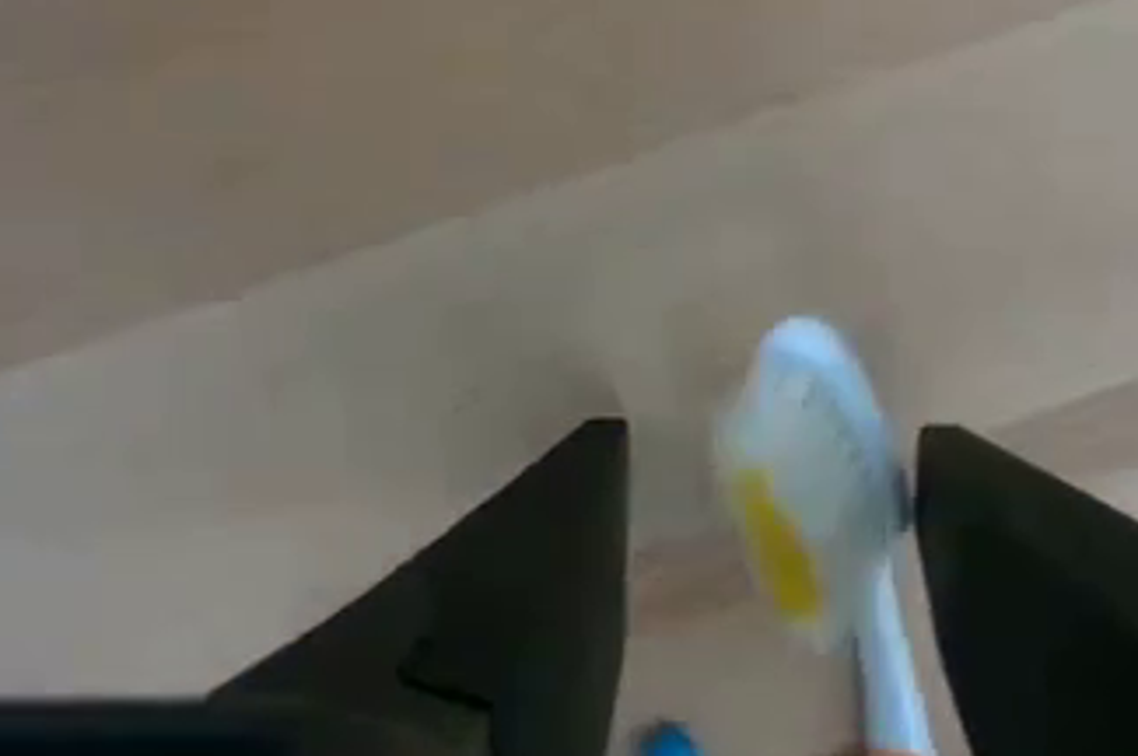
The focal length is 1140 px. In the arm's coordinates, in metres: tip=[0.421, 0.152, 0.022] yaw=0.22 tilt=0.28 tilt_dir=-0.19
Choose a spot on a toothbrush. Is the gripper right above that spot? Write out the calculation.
Toothbrush: pixel (807, 439)
Going straight down, the gripper lands at: (776, 466)
Offset right in the image ~ 0.004 m
Offset up in the image ~ 0.002 m
Image right, in the arm's axes = (cos(yaw), sin(yaw)) = (cos(0.22), sin(0.22)) = (0.976, 0.218)
Image up, in the arm's axes = (-sin(yaw), cos(yaw)) = (-0.218, 0.976)
Move = offset right * image right + offset up * image up = 0.004 * (0.976, 0.218) + 0.002 * (-0.218, 0.976) = (0.003, 0.003) m
New position = tip + move = (0.421, 0.152) + (0.003, 0.003) = (0.424, 0.155) m
Distance to move = sqrt(0.003**2 + 0.003**2) = 0.004 m
Lined up (within 0.02 m)? 0.004 < 0.02, so yes
